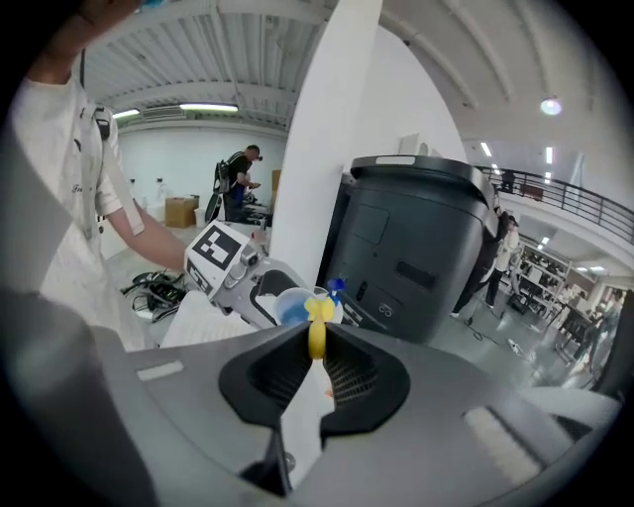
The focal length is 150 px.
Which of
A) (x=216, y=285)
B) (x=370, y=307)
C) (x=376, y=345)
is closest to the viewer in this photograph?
(x=376, y=345)

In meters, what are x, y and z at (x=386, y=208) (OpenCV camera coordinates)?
(0.221, -0.136, 0.466)

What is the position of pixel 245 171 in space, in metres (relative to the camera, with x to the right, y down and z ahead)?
(-1.076, -1.100, 1.856)

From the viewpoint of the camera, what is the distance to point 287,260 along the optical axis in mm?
652

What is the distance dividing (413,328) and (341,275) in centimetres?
35.0

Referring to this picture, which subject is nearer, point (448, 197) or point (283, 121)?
point (448, 197)

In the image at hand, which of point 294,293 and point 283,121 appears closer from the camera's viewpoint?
point 294,293

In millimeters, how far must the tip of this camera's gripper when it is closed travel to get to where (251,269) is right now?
150

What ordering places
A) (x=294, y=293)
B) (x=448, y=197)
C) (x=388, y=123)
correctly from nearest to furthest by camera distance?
(x=294, y=293) < (x=448, y=197) < (x=388, y=123)

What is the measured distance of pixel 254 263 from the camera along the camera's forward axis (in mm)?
217

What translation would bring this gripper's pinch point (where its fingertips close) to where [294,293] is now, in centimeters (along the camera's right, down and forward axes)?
(-3.4, 1.8, 12.3)

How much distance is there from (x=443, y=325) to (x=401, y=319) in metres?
0.17

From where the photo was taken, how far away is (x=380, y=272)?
0.48 meters

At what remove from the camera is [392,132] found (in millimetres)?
1384

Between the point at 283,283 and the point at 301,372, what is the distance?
177mm

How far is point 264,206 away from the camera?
2.16 metres

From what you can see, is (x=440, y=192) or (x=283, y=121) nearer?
(x=440, y=192)

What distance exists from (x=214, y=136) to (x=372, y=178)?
168.68 inches

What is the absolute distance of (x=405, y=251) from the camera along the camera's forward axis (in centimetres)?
41.6

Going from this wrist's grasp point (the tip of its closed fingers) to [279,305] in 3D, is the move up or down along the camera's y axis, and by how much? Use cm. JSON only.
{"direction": "down", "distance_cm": 3.2}

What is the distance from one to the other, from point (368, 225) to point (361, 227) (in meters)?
0.04

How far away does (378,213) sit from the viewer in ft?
1.61

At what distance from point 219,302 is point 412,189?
0.53 m

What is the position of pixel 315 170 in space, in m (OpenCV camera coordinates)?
(-0.020, -0.305, 0.542)

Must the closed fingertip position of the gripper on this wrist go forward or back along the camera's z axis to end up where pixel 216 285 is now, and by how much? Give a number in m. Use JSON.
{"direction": "forward", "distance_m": 0.050}

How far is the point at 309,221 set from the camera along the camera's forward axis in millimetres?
616

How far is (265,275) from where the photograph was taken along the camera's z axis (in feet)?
0.79
